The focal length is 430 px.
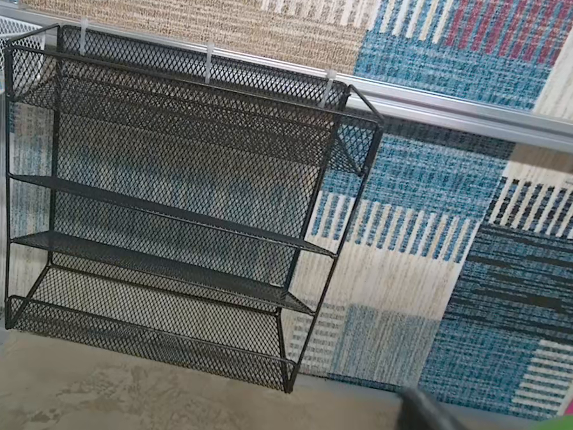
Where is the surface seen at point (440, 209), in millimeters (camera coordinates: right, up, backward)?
(187, 12, -615)

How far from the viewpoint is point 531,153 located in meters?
0.60

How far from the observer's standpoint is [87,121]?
47.4cm

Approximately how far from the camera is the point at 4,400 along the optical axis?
453 mm

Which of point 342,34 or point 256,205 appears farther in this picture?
point 256,205

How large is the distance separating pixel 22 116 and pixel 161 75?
20.3 cm

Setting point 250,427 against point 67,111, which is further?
point 250,427

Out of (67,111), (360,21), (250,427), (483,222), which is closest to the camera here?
(67,111)

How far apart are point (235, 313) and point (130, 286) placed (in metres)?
0.14

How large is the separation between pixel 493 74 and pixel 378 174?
0.16m

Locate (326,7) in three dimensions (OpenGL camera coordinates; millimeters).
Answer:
(40, 217, -480)

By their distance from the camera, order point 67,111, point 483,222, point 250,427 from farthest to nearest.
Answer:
point 483,222 > point 250,427 > point 67,111

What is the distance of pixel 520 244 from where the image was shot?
0.65m

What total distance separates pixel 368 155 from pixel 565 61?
1.019 ft

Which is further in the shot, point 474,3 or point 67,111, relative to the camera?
point 474,3

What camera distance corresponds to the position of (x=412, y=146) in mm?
572

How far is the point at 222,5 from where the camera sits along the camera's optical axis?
459 mm

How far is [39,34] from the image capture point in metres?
0.38

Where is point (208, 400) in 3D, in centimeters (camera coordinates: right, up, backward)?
(-10.4, -21.5, -55.7)

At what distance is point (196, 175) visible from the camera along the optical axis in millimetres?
531

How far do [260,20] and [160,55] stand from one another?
0.12 meters

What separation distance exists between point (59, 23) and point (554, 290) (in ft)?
2.33

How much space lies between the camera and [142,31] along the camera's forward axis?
0.46 metres
